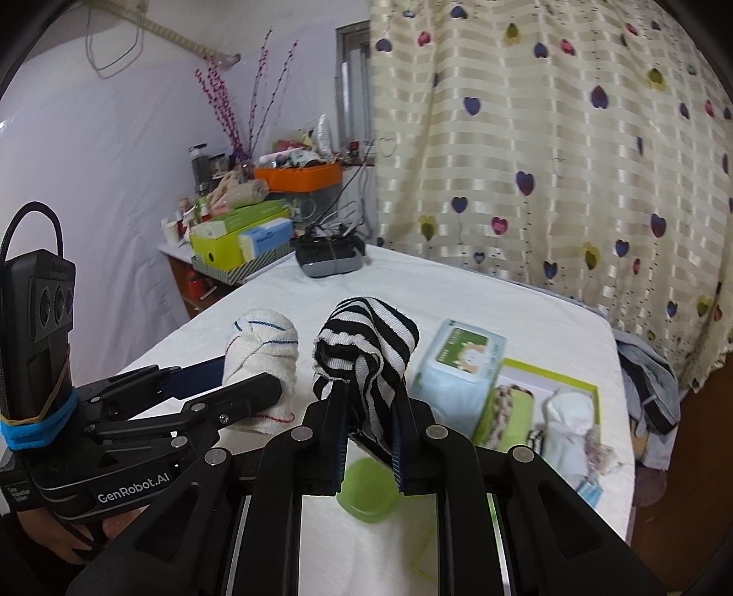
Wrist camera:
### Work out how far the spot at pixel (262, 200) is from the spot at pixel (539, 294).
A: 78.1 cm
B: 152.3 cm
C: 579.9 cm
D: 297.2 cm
A: 78.1 cm

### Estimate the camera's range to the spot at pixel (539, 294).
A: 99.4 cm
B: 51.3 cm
B: 51.3 cm

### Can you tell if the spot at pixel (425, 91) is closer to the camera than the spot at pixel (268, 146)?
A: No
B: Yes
B: Yes

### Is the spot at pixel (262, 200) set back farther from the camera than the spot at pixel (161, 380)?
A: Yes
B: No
A: Yes

